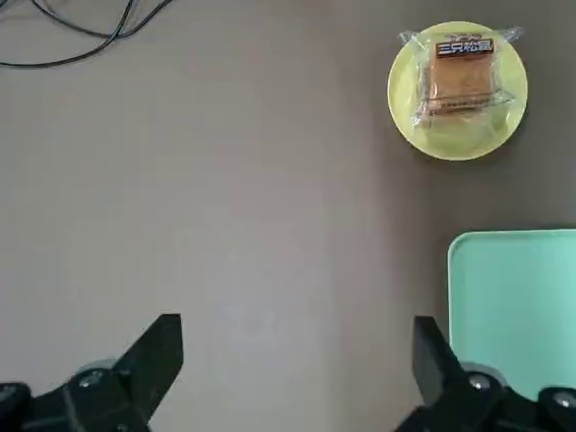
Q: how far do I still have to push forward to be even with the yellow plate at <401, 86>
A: About 40.9 centimetres along the axis.
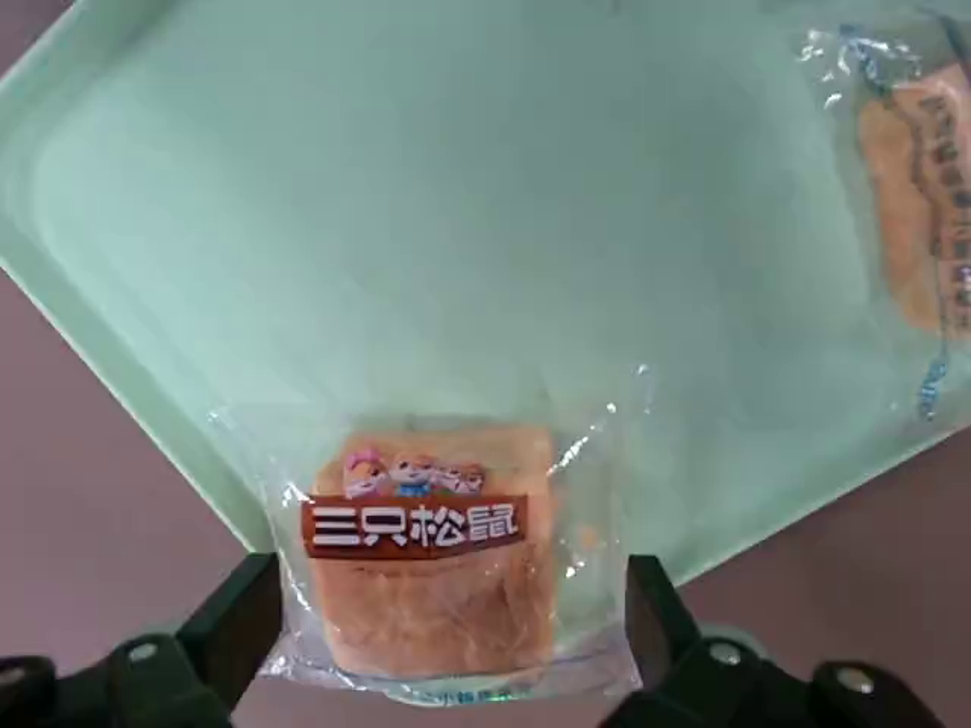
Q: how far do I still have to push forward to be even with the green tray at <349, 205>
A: About 4.9 centimetres along the axis.
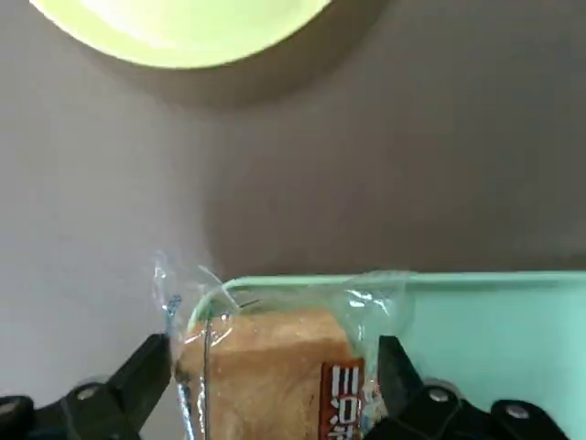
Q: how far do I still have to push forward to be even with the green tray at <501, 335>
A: About 3.2 centimetres along the axis.
